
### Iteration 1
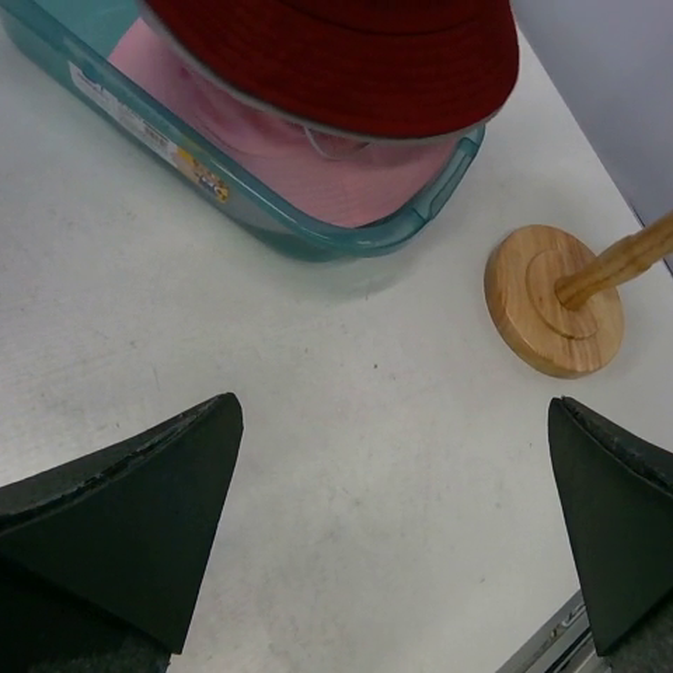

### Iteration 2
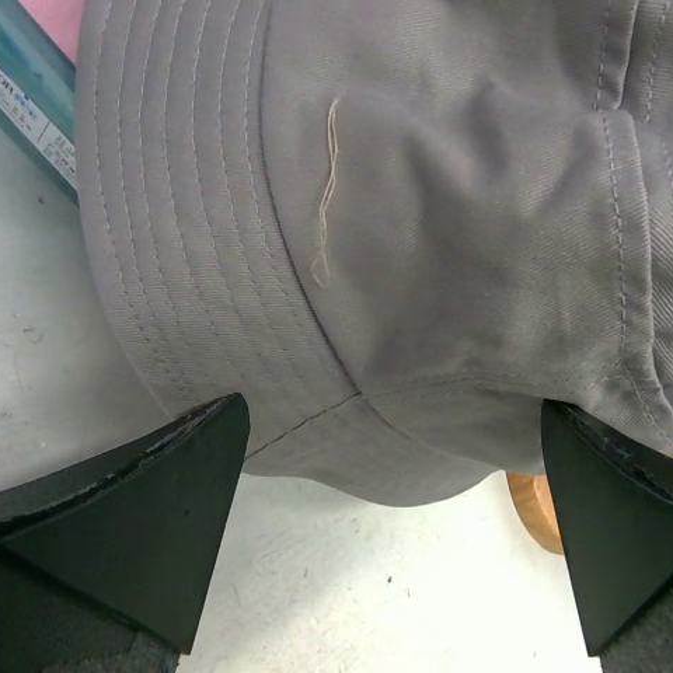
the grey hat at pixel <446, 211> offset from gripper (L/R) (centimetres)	right: 1
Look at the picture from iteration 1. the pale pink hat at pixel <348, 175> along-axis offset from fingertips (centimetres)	26

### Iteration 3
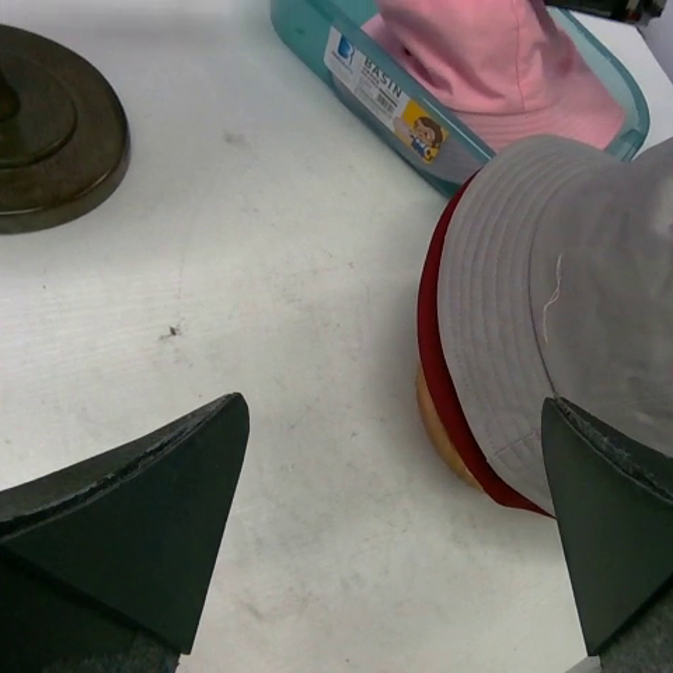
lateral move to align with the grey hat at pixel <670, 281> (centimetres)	right: 11

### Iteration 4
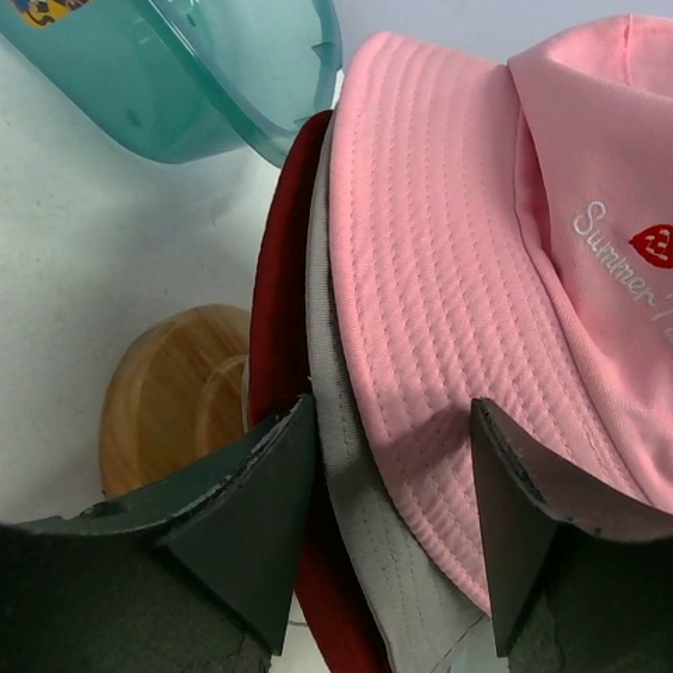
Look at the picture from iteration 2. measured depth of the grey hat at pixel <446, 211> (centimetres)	12
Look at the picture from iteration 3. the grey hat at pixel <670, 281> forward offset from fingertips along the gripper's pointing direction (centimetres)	8
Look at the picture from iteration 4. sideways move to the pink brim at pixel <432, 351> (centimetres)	right: 1
